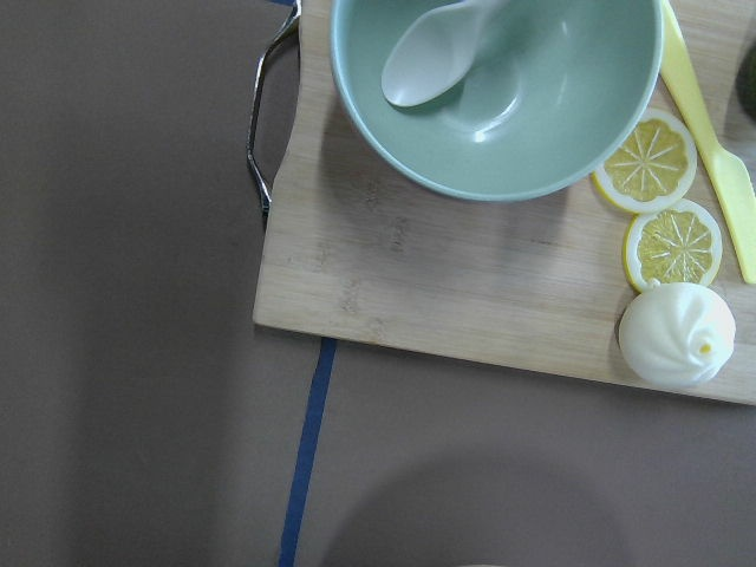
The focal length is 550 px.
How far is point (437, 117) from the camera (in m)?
0.275
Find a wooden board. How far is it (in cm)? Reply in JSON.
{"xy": [379, 260], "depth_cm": 30.0}
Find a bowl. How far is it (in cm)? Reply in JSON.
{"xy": [555, 91], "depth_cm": 26.4}
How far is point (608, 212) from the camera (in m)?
0.309
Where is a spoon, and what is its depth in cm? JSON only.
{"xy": [431, 58], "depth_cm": 26.0}
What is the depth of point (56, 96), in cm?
29.0
